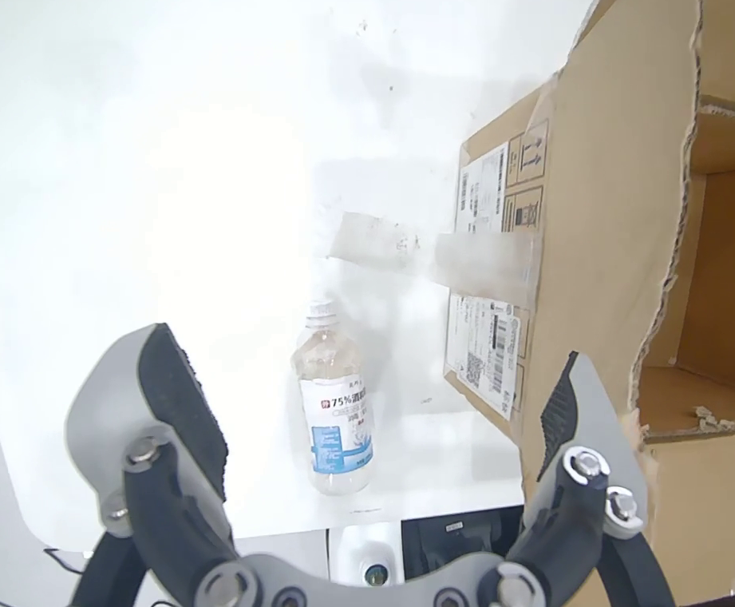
the bottle at (334,424) camera depth: 13 in.
spatial distance the point at (183,288) to the box at (677,327): 22 in.
camera-to-point at (465,254) distance: 13 in.
depth at the box at (677,327): 17 in.
the point at (475,176) distance to camera: 13 in.
the point at (116,524) vs the point at (262,33) closest: The point at (116,524).
the point at (422,72) depth (from camera): 14 in.
measured depth of the point at (183,288): 14 in.
